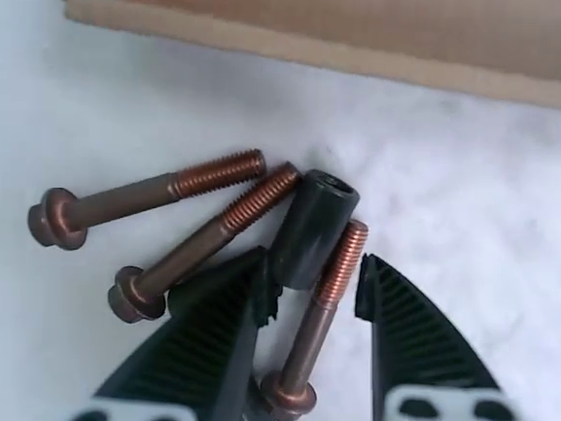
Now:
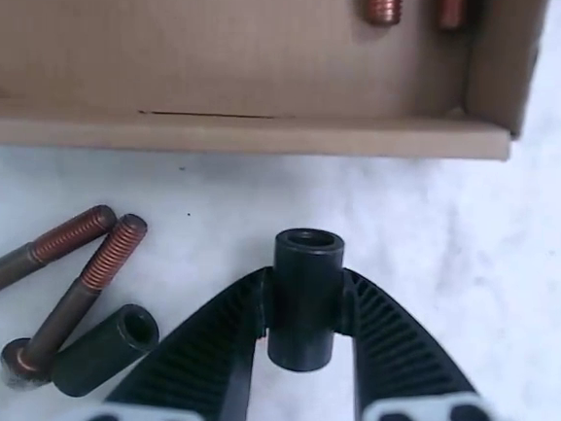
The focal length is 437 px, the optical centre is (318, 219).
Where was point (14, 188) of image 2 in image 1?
[160, 116]
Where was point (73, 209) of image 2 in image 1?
[222, 146]
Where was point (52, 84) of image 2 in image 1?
[227, 8]
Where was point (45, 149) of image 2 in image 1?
[202, 78]
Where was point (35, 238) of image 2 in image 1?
[178, 172]
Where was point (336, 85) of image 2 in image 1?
[537, 45]
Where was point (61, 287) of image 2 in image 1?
[193, 226]
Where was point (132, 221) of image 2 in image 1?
[289, 165]
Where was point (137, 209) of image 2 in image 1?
[290, 154]
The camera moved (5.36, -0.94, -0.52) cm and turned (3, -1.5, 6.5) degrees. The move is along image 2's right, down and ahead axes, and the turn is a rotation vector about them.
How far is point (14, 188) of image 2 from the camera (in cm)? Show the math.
Same point in image 1: (160, 116)
Lens distortion: small
Corrected for the turn = (160, 116) rotated by (-3, 1.5, -6.5) degrees = (165, 158)
Shift in x = 165 - 14 = 151 px
Pixels from centre = 165 - 318 = -153 px
Depth = (focal length × move right - pixels from centre × move ahead) / shift = (437 × 5.36 - (-153) × (-0.52)) / 151 = (2342.32 - 79.56) / 151 = 2262.76 / 151 = 15.0 cm
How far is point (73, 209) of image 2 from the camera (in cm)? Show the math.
Same point in image 1: (222, 146)
Lens distortion: small
Corrected for the turn = (222, 146) rotated by (-3, 1.5, -6.5) degrees = (228, 180)
Shift in x = 228 - 73 = 155 px
Pixels from centre = 228 - 318 = -90 px
Depth = (focal length × move right - pixels from centre × move ahead) / shift = (437 × 5.36 - (-90) × (-0.52)) / 155 = (2342.32 - 46.8) / 155 = 2295.52 / 155 = 14.8 cm
